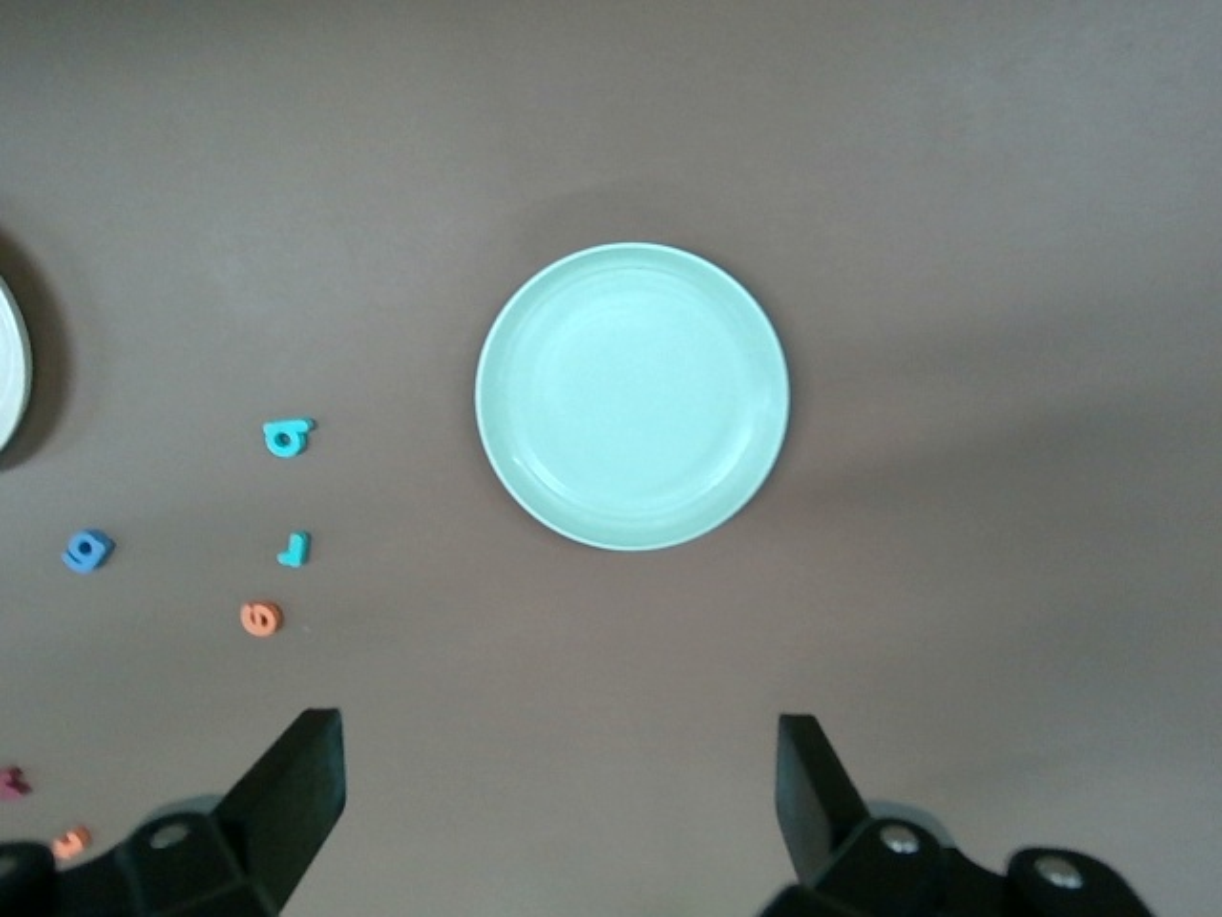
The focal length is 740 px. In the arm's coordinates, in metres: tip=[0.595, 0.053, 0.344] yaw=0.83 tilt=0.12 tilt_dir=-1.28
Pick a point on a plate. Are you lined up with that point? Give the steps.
Plate: pixel (634, 381)
Going straight down, the gripper lands at: (626, 439)
Gap right in the picture: about 0.006 m
Gap up in the picture: about 0.039 m
Picture right, in the arm's axes = (cos(yaw), sin(yaw)) = (cos(0.83), sin(0.83)) = (0.675, 0.738)
Picture up, in the arm's axes = (-sin(yaw), cos(yaw)) = (-0.738, 0.675)
Move = gap right * picture right + gap up * picture up = 0.006 * (0.675, 0.738) + 0.039 * (-0.738, 0.675) = (-0.025, 0.031) m
Target = tip + move = (0.595, 0.053) + (-0.025, 0.031) = (0.570, 0.084) m
Length of the move = sqrt((-0.025)^2 + 0.031^2) = 0.040 m
Lined up (within 0.02 m)? 0.040 >= 0.02, so no
